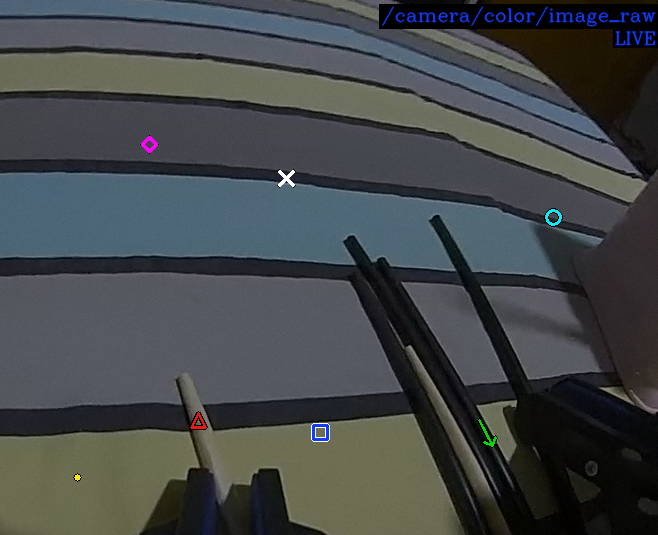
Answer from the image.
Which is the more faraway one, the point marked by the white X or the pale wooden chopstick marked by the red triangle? the point marked by the white X
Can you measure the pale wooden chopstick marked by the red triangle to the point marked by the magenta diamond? 118 mm
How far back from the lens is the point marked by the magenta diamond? 194 mm
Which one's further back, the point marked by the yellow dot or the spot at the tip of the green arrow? the spot at the tip of the green arrow
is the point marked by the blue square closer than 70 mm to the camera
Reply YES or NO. NO
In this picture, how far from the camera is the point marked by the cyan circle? 292 mm
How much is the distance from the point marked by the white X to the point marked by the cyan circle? 173 mm
